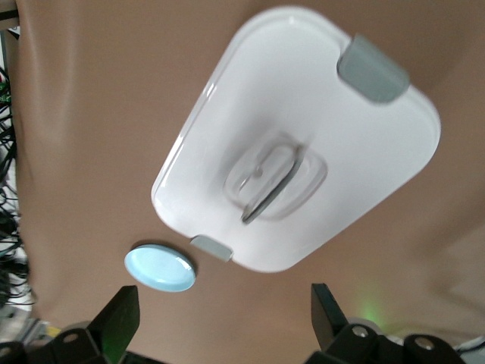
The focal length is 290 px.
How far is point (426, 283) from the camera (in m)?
0.643
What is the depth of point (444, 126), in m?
0.431
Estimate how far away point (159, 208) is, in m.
0.404
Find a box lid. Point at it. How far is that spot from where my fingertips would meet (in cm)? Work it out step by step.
Where the fingertips would meet: pixel (224, 290), depth ≈ 16.4 cm
Box lid: pixel (303, 114), depth ≈ 29.1 cm
Ahead = object depth - fingertip depth = 29.1 - 16.4 = 12.7 cm
Right of the fingertips ≈ 7.0 cm
Down from the fingertips ≈ -12.8 cm
Distance = sqrt(ahead^2 + right^2 + down^2) = sqrt(12.7^2 + 7.0^2 + (-12.8)^2) = 19.3 cm
